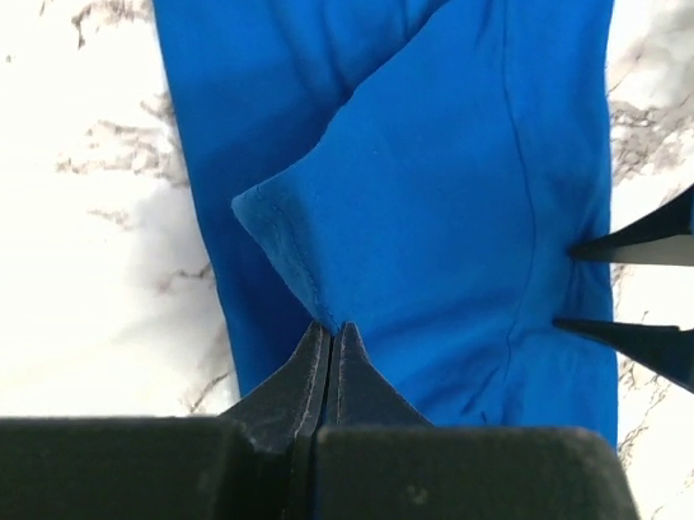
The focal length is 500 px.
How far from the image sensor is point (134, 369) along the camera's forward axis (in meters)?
0.19

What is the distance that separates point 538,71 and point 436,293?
0.12 metres

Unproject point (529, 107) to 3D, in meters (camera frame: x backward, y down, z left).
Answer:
(-0.251, -0.077, -0.092)

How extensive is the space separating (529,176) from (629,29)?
0.13 meters

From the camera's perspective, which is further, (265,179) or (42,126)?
(265,179)

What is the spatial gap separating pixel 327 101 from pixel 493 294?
12.7 centimetres

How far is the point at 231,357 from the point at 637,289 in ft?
0.87

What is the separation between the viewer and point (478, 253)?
247 mm

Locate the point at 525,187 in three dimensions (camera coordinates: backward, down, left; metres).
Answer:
(-0.256, -0.037, -0.092)

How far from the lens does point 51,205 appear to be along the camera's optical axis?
17.4 centimetres

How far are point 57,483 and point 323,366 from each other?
7.7cm

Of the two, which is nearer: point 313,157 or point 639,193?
point 313,157

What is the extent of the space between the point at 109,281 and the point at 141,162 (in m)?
0.05

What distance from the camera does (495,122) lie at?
0.24m

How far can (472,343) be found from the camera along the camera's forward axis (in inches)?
9.87

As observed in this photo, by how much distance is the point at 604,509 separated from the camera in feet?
0.10

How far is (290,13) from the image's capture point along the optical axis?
0.20 metres

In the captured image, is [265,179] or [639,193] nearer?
[265,179]

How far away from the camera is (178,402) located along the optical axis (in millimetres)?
199

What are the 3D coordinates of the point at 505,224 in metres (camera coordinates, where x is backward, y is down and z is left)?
(-0.253, -0.018, -0.081)

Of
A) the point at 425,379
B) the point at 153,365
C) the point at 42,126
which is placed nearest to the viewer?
the point at 42,126

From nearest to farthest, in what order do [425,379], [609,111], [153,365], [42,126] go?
[42,126] < [153,365] < [425,379] < [609,111]

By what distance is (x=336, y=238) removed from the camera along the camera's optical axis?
20.6cm
